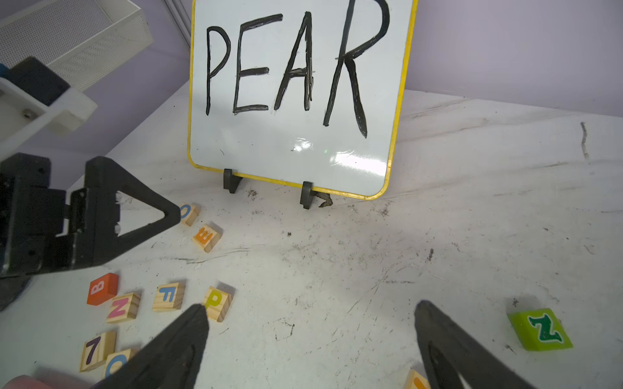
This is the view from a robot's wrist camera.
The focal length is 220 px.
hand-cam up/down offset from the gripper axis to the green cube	down 0.11 m
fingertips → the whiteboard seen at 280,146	0.26 m
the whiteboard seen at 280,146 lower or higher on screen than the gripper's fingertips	higher
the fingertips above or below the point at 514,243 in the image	below
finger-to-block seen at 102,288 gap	0.37 m
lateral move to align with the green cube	right 0.21 m
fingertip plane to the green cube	0.06 m
